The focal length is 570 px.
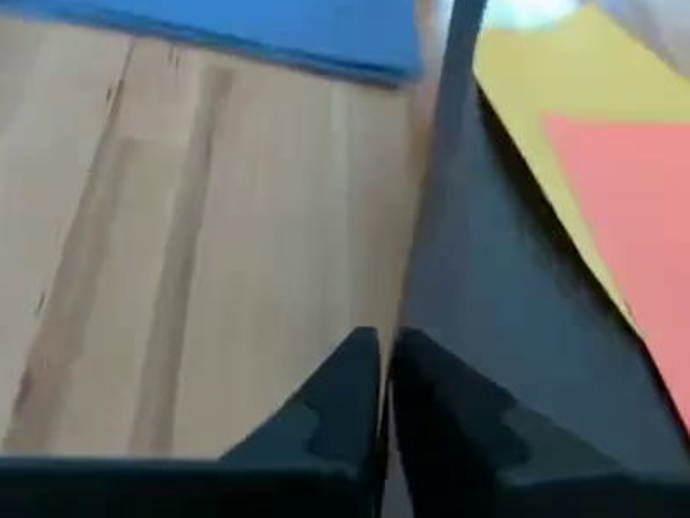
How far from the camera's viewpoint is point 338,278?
0.266 meters

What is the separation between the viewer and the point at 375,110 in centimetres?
32.8

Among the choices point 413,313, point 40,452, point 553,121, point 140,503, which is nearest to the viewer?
point 140,503

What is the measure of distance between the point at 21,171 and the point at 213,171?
8.8 centimetres

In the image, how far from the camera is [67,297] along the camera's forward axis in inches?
9.17

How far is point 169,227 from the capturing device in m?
0.260

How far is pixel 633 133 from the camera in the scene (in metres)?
0.366

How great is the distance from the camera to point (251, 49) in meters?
0.332

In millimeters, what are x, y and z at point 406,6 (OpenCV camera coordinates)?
(42, -174, 386)

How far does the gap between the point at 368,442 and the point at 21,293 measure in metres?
0.216

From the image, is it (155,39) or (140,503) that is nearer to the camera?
(140,503)

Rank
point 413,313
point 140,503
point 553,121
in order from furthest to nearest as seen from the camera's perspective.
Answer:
point 553,121 → point 413,313 → point 140,503

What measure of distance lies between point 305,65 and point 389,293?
15.4 centimetres

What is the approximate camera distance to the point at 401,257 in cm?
28.0

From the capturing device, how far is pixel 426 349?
92mm

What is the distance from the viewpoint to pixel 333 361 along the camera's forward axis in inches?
3.39

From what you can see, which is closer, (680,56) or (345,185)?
(345,185)

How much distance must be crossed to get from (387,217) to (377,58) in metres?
0.121

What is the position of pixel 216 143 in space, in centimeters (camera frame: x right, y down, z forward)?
(-6.6, -6.0, 29.0)

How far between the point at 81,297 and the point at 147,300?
0.027 m

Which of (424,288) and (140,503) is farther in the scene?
(424,288)

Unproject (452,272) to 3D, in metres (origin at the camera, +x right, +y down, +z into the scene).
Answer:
(0.053, 0.007, 0.282)

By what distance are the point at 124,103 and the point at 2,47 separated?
0.241ft
